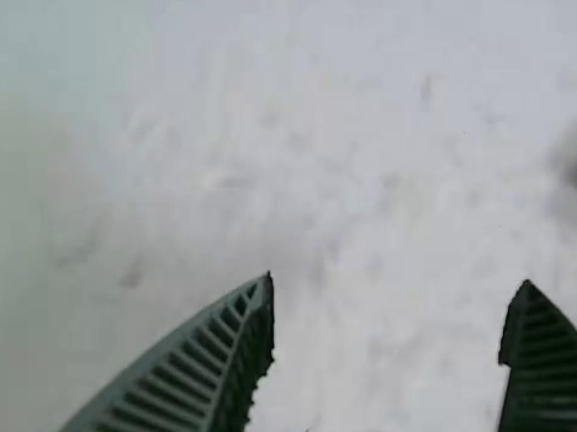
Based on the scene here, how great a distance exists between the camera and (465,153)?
0.20 m

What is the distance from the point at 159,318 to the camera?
7.33 inches

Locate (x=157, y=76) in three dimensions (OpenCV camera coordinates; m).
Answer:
(-0.051, -0.054, 0.215)

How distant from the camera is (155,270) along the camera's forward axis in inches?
7.52

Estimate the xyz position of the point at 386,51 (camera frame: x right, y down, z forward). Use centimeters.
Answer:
(3.8, -6.4, 21.5)

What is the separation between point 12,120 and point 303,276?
0.12 metres

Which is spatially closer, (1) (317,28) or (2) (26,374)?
(2) (26,374)

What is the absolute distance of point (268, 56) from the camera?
8.48 inches

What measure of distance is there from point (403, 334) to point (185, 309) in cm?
7.1

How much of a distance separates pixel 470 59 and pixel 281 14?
7.6 cm

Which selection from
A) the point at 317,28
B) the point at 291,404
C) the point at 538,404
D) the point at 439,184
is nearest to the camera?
the point at 538,404

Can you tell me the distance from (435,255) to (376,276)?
0.070 feet

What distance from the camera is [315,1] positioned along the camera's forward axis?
0.22m

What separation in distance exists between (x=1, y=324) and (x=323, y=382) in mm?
107

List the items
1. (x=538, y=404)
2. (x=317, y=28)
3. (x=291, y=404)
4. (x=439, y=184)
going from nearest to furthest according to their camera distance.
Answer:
(x=538, y=404)
(x=291, y=404)
(x=439, y=184)
(x=317, y=28)

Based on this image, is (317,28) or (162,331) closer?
(162,331)

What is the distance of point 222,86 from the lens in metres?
0.21

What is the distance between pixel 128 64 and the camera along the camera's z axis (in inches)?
8.54

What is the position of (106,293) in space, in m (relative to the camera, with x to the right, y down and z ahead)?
(-0.061, 0.026, 0.190)

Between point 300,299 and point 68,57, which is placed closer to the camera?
point 300,299

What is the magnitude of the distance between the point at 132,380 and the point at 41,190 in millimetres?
132

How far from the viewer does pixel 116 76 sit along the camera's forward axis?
0.22 meters

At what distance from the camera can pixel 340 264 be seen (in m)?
0.19
